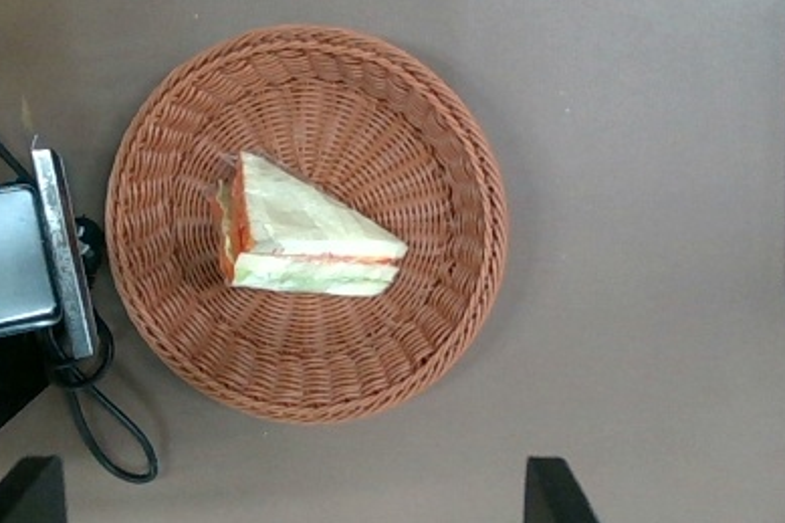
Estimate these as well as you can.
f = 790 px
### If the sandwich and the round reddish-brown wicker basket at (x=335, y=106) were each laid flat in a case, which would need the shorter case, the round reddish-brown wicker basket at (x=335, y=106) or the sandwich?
the sandwich

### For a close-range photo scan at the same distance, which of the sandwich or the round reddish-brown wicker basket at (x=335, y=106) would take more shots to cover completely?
the round reddish-brown wicker basket

